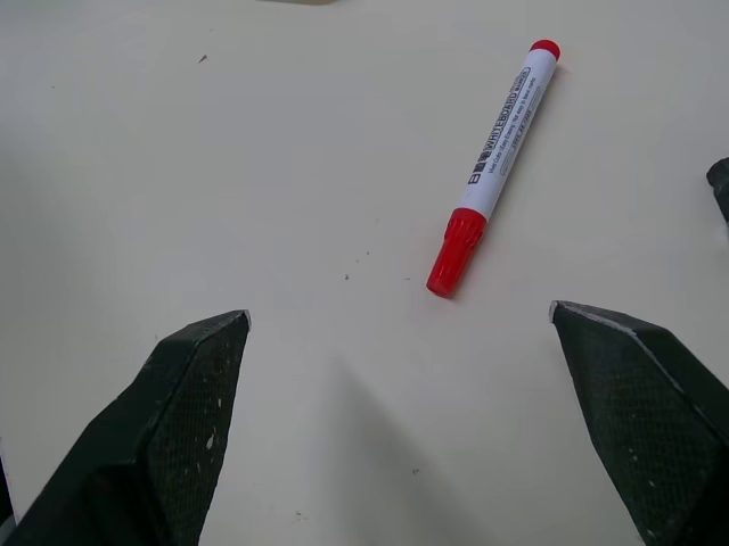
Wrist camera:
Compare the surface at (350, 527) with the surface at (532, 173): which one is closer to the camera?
surface at (350, 527)
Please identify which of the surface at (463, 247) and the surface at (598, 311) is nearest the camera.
surface at (598, 311)
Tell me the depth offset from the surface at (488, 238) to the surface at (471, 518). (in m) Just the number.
-0.048
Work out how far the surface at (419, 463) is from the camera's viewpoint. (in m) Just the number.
0.140
